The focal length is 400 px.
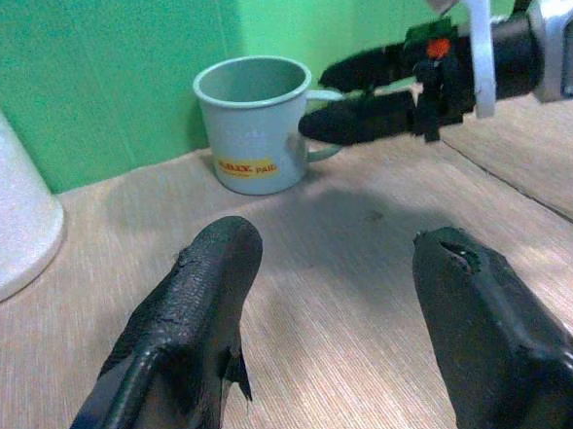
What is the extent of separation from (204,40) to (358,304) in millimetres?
238

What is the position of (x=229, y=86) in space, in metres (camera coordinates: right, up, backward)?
(-0.046, 0.104, -0.321)

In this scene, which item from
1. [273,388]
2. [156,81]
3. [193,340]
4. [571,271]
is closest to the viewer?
[193,340]

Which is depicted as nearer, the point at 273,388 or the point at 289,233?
the point at 273,388

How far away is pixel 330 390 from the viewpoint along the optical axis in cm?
19.9

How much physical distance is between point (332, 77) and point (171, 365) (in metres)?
0.275

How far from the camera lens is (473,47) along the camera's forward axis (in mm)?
201

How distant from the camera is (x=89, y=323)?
242 mm

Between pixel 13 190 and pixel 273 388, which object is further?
pixel 13 190

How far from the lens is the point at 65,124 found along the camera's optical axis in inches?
12.25

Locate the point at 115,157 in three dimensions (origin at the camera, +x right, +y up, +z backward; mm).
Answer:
(-147, 49, -344)

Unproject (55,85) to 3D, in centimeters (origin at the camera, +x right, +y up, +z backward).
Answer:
(-16.8, 9.5, -29.2)

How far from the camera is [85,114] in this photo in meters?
0.313

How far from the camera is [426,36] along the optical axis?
0.223 m

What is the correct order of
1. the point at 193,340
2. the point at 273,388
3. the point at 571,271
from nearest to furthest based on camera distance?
the point at 193,340
the point at 273,388
the point at 571,271

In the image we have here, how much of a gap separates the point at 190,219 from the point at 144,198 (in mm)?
50

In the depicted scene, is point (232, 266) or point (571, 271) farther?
point (571, 271)

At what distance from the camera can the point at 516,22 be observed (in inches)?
8.16

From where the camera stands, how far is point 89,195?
1.091 ft

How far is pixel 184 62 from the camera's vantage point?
1.058ft

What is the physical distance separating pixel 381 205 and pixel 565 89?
0.134 metres

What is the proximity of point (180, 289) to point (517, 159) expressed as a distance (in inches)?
13.20

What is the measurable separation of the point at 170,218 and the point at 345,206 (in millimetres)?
133
